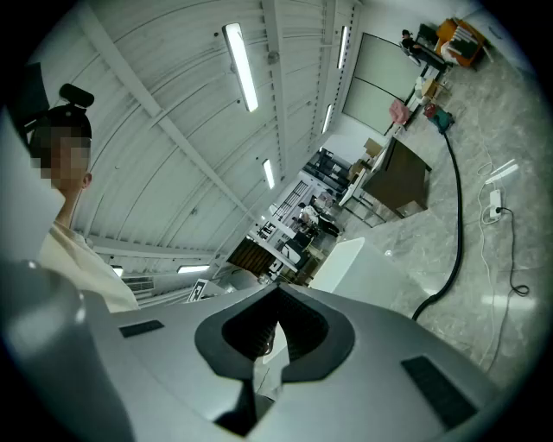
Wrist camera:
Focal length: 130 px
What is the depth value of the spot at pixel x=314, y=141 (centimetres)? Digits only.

450.3

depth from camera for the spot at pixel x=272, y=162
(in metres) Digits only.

3.476

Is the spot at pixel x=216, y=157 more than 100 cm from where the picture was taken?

yes

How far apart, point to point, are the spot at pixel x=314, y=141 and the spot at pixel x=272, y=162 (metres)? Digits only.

2.344

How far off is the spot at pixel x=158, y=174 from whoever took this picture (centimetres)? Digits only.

131.5

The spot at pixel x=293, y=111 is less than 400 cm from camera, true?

yes

